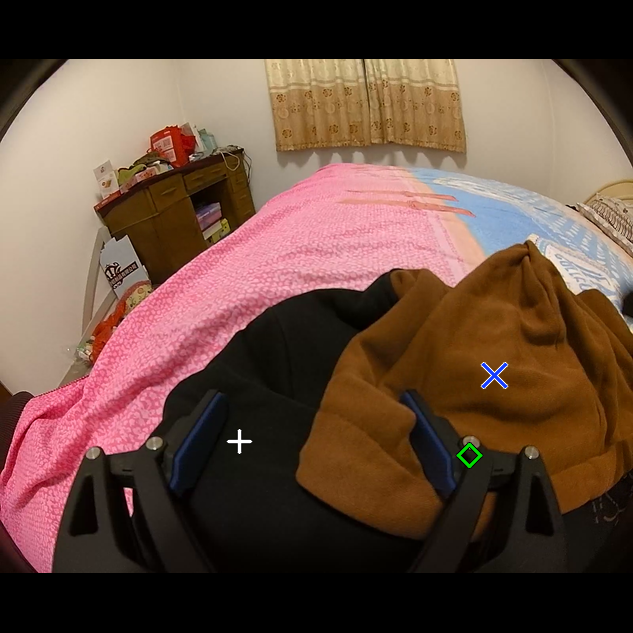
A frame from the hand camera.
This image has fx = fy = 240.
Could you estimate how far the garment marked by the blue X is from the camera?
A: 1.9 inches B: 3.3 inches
B
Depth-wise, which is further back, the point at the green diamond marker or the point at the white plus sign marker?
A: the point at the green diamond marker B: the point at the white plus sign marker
B
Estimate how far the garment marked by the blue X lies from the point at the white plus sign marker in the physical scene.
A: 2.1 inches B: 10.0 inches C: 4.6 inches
C
